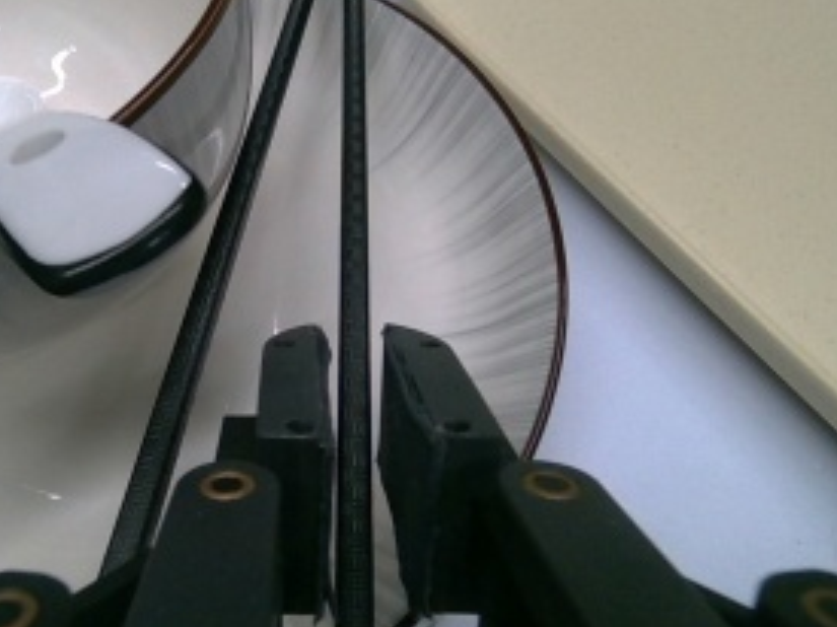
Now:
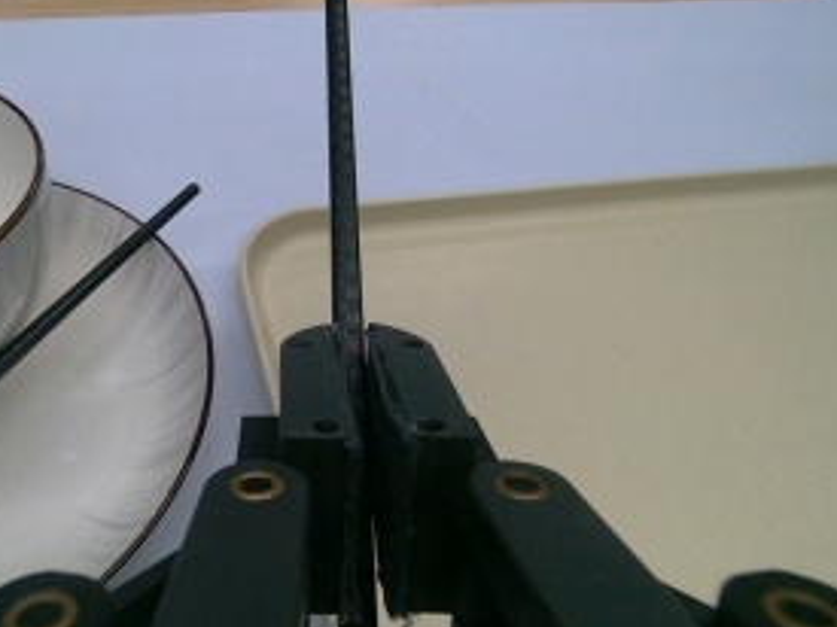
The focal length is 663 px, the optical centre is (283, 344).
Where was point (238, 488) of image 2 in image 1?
on the gripper
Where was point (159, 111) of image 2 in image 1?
out of view
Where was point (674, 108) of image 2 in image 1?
out of view
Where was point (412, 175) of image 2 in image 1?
out of view
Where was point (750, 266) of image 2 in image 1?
out of view
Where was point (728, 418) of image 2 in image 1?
out of view
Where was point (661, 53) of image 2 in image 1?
out of view
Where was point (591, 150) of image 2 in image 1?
out of view
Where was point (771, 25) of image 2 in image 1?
out of view
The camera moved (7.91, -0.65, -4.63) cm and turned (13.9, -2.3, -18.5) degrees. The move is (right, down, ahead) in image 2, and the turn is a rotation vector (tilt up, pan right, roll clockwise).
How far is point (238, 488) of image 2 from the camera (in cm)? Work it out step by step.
Same point in image 1: it moves with the camera, so can't triangulate
Estimated depth ≈ 7.1 cm
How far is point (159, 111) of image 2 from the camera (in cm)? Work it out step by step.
Same point in image 1: out of view, so can't triangulate
Estimated depth ≈ 32.8 cm
